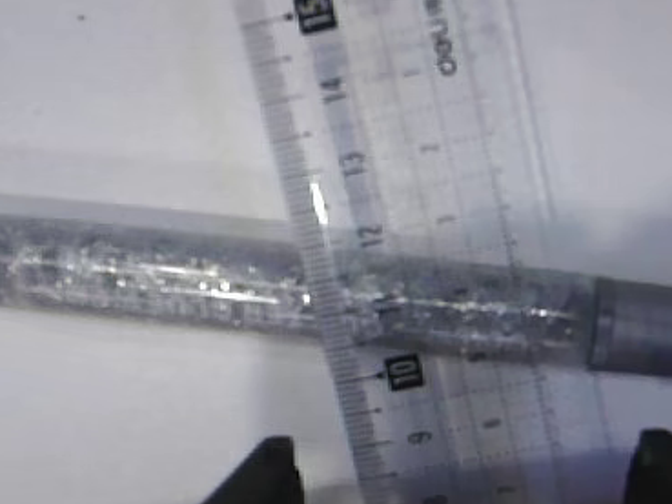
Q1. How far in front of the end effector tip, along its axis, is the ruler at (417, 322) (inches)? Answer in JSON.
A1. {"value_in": 0.5}

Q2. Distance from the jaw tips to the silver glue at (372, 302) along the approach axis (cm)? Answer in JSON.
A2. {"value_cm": 1.4}

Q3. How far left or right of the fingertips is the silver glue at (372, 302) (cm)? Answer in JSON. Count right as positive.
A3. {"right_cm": -1.2}

